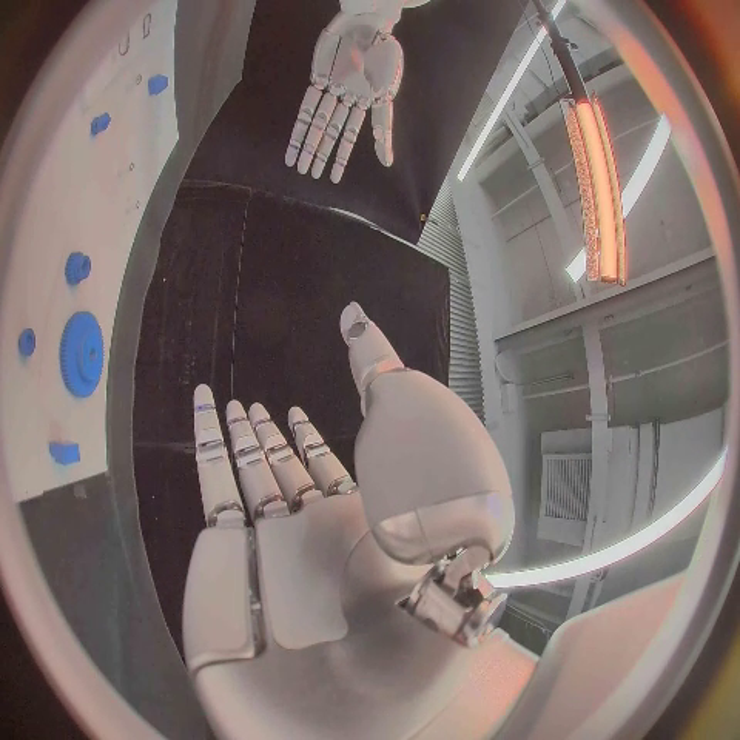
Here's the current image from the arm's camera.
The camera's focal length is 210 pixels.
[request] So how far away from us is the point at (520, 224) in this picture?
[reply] 173 cm.
